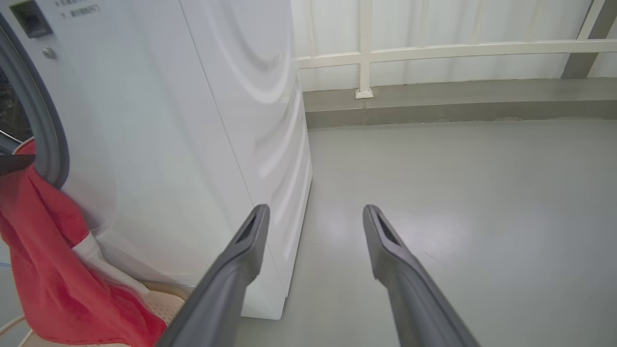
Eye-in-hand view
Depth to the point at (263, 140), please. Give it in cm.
It's about 34 cm away.
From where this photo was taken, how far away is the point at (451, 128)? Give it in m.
I'd estimate 0.87 m.
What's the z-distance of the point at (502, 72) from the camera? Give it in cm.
Looks like 101 cm.
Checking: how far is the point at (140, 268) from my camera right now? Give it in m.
Around 0.34 m.
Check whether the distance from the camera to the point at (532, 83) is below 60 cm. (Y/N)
N
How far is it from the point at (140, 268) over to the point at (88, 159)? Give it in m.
Just about 0.18 m.
